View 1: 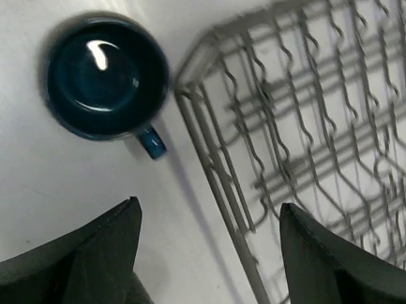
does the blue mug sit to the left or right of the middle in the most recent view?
left
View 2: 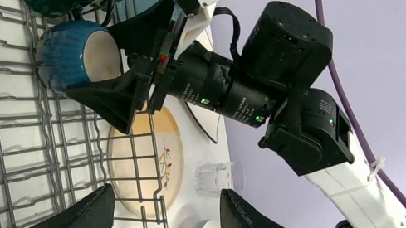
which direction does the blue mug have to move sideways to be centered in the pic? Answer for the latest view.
right
